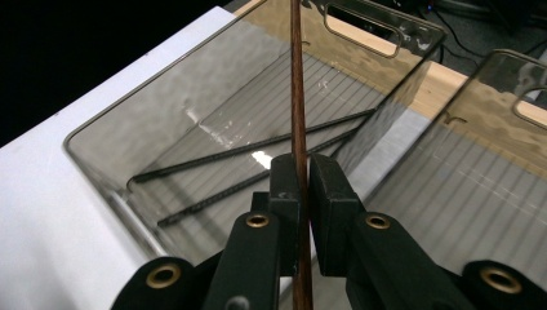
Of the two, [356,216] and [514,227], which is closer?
[356,216]

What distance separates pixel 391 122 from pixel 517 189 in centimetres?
10.8

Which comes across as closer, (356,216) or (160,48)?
(356,216)

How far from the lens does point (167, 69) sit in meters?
0.230

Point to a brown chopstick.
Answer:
(297, 97)

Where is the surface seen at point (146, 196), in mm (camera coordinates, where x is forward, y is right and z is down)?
(252, -114, 38)

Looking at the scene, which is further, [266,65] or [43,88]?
[43,88]

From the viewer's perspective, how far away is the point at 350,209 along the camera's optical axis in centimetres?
7.3

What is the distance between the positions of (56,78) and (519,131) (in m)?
0.537

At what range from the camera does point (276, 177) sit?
8.5cm

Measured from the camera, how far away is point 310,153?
9.97 inches

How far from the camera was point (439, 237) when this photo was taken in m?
0.208

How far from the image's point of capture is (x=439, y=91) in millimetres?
270

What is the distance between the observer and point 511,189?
220 mm

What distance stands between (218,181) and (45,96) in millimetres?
315

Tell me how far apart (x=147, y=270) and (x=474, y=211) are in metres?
0.241

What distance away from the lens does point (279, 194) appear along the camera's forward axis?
0.076 metres

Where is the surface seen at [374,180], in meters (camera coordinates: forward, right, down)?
(0.237, 0.086, 0.021)
